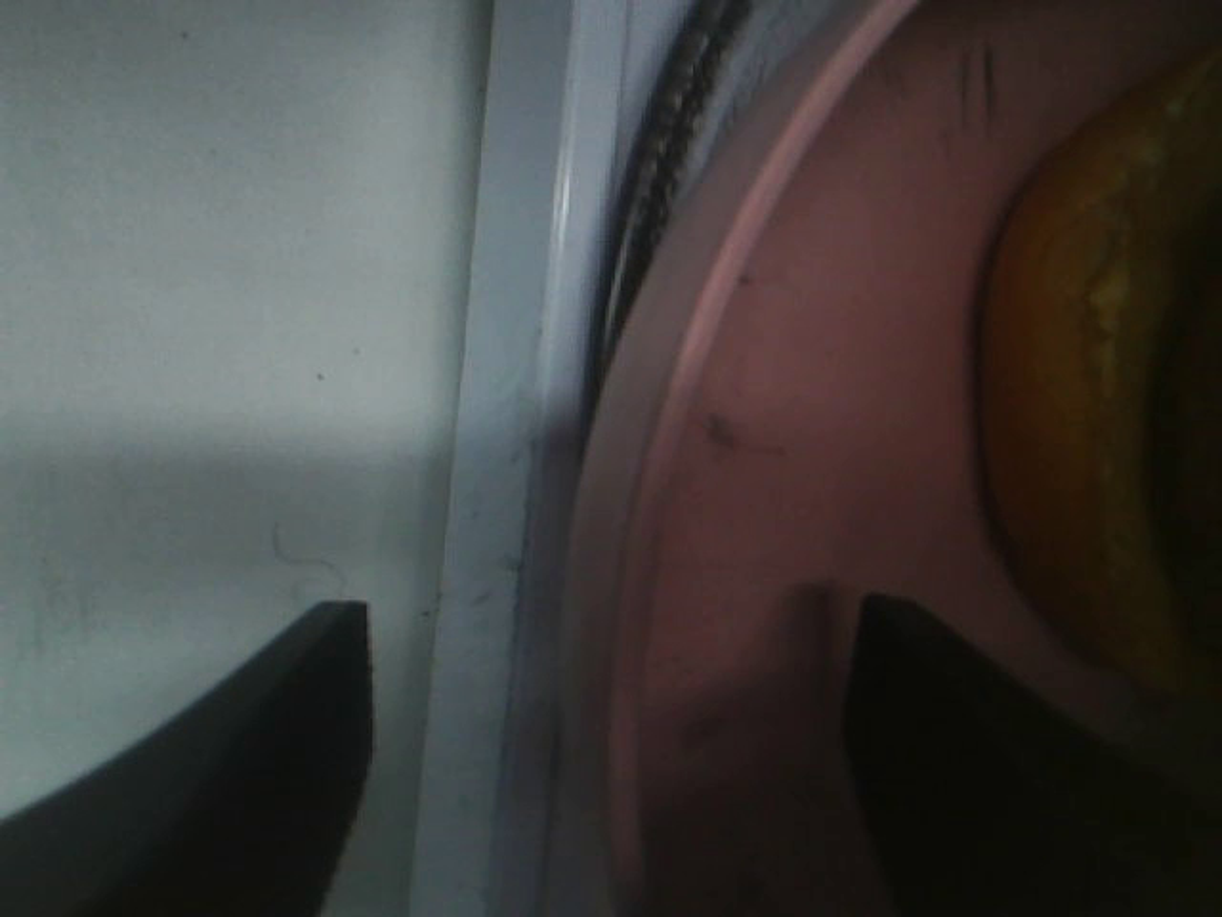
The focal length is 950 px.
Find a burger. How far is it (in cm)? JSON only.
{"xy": [1098, 383], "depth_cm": 14.4}
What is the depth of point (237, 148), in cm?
14.8
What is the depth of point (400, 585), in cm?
16.4
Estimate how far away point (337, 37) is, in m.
0.155
